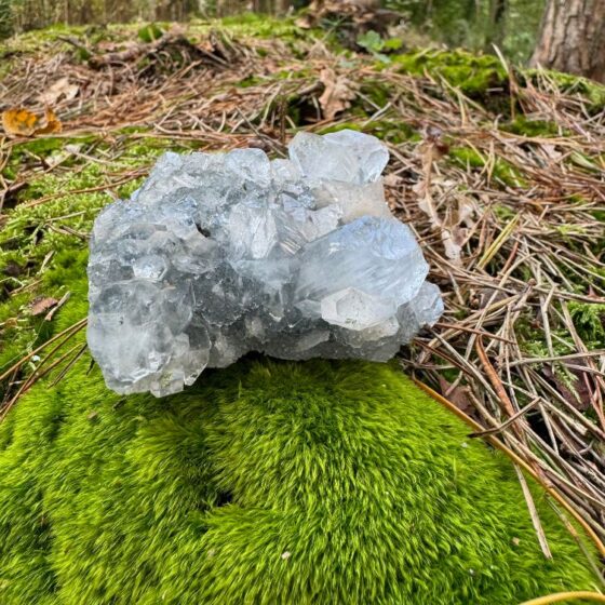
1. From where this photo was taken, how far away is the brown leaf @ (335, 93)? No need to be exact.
700 mm.
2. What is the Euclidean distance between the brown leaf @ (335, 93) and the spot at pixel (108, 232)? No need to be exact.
336 mm.
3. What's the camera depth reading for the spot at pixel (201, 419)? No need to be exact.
429 mm.
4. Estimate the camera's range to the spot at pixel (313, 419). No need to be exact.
423 mm.
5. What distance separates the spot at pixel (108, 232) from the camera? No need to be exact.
433 mm.
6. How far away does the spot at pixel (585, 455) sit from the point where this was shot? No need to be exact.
451 mm.
